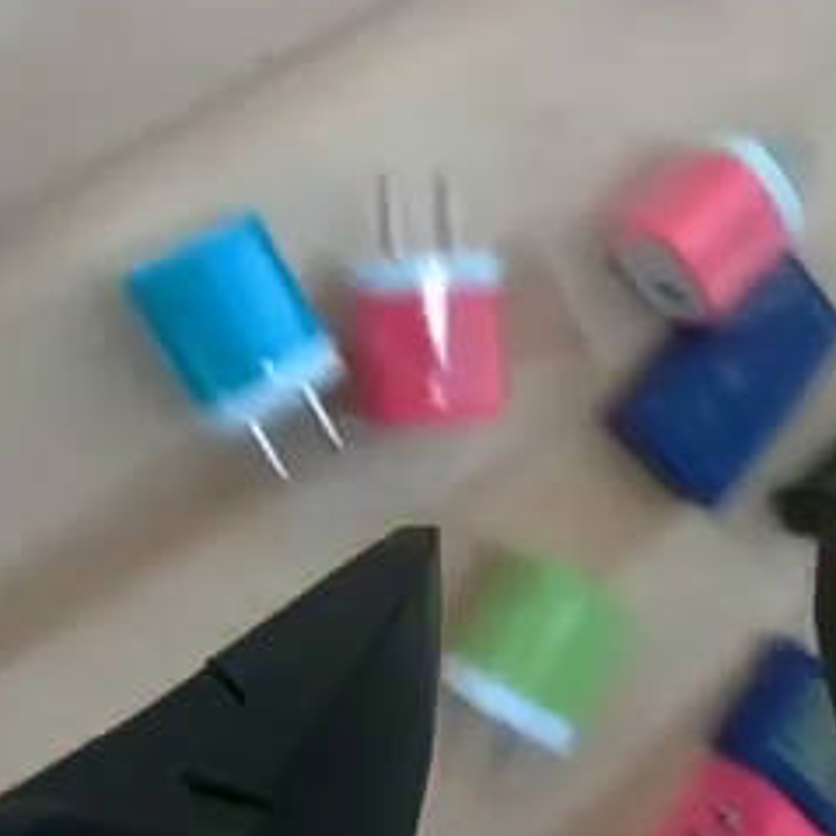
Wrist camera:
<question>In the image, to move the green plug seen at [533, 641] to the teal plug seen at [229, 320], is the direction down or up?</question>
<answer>up</answer>
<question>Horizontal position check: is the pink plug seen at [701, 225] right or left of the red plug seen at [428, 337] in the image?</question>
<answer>right</answer>
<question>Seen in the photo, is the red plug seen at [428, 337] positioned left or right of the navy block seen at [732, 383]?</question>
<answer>left</answer>
